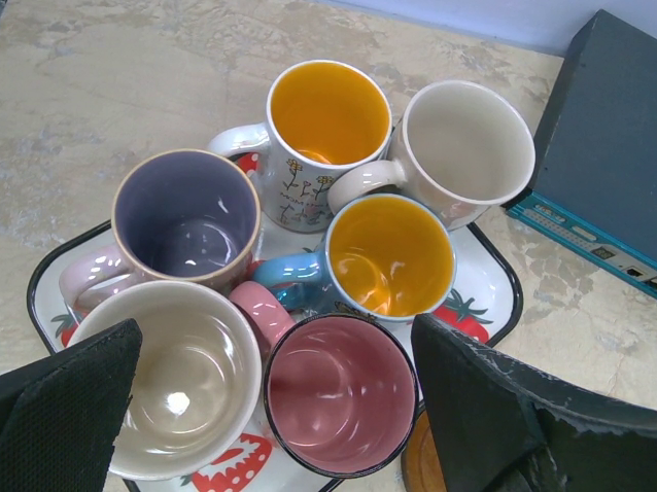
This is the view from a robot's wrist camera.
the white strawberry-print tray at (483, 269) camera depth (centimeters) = 40.8
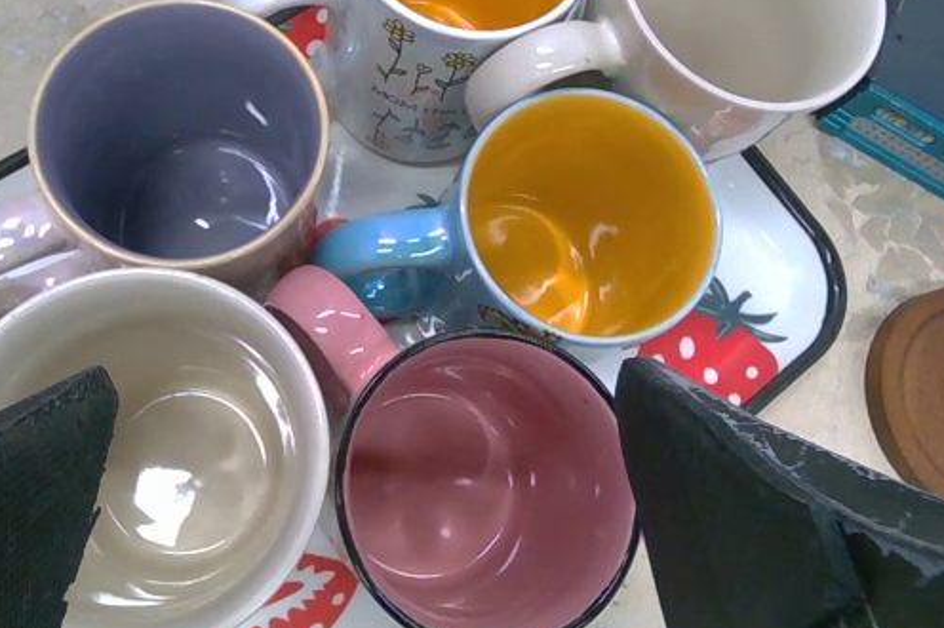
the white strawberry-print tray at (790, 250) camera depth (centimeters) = 38.5
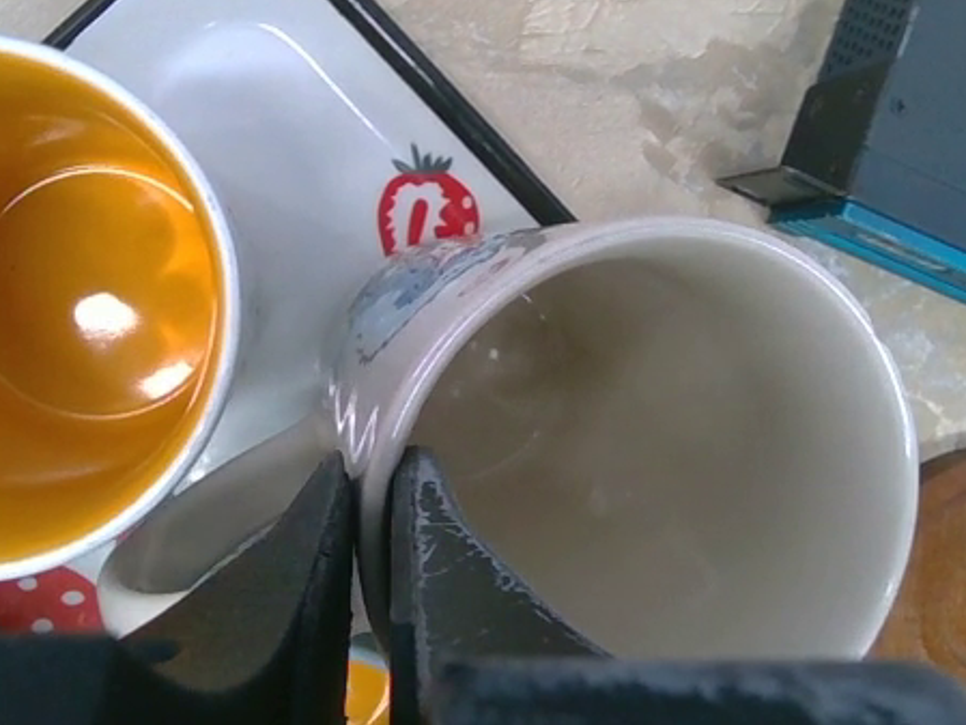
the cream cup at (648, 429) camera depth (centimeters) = 19.5
